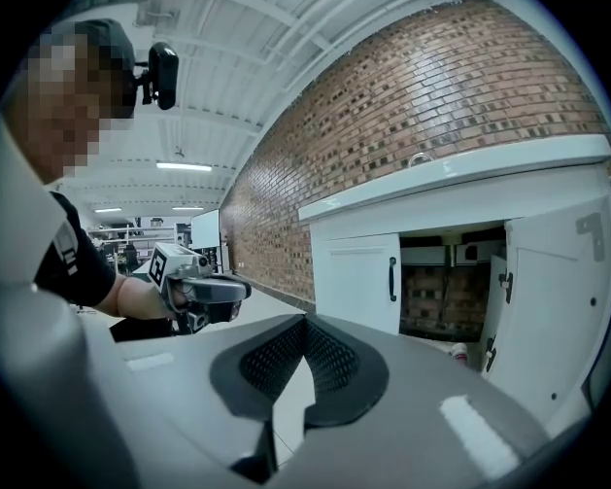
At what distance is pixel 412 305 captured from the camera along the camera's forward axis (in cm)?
69.6

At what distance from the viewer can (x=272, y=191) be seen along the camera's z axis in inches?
72.20

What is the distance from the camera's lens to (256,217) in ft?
7.40

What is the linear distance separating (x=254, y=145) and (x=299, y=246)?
7.355 feet

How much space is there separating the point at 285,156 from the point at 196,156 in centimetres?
266.5

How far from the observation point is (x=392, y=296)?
35.6 centimetres

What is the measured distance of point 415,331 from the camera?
2.202ft

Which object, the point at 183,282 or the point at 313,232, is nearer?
the point at 183,282

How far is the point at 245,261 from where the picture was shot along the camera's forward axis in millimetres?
2869

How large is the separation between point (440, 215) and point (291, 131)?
1770mm

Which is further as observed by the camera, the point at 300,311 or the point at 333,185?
the point at 300,311

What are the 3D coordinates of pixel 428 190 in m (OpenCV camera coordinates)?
(0.289, -0.127, 0.273)

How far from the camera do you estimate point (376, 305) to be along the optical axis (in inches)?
15.75

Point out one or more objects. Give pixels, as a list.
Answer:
- open door [551,307]

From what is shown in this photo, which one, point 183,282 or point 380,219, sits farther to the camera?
point 380,219

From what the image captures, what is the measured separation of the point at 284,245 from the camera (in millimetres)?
1687

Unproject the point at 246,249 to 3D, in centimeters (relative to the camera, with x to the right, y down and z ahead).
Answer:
(-116.2, 9.6, 276.1)

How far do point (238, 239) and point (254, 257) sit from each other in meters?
0.97
